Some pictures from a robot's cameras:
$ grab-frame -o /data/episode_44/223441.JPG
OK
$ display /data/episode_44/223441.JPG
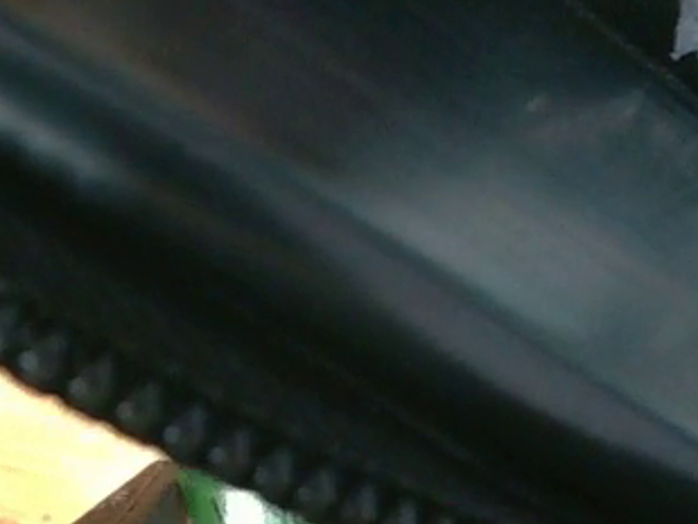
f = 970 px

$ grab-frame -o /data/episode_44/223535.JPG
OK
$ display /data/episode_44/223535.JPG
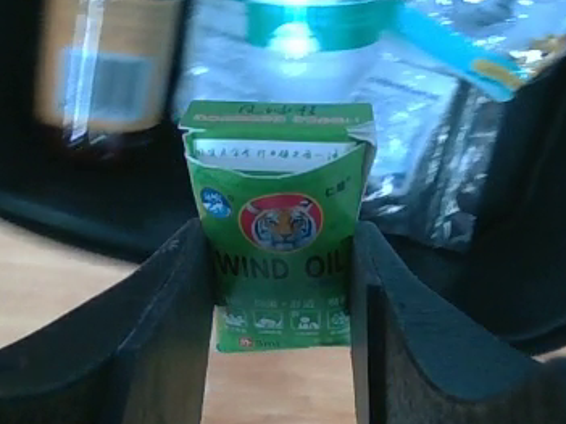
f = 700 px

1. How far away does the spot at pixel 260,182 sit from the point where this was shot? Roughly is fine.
12cm
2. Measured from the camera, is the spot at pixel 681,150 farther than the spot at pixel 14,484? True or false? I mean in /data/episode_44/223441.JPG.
false
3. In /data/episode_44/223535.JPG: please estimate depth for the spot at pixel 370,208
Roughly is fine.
27cm
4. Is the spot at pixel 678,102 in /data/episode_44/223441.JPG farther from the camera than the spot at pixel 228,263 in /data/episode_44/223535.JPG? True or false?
false
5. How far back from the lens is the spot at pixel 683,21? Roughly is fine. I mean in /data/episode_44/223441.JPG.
10cm
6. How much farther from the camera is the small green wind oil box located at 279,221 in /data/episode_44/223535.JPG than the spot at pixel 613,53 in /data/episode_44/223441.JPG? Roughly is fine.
3cm
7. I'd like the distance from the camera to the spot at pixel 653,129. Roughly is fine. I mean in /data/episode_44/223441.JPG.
10cm
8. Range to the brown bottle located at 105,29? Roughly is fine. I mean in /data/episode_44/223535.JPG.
22cm
